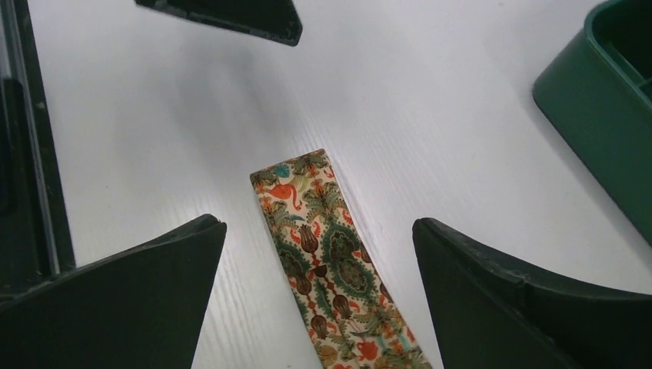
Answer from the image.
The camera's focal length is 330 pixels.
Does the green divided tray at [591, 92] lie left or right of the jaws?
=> Looks like right.
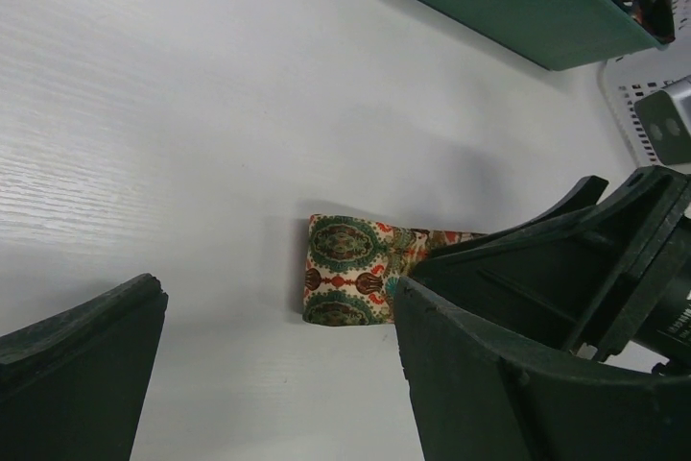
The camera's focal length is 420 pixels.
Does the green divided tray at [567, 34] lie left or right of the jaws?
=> Looks like right.
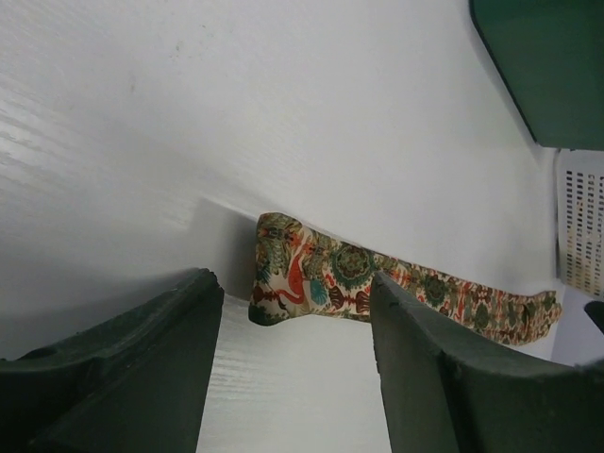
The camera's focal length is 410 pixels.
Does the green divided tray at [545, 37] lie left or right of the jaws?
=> Looks like right.
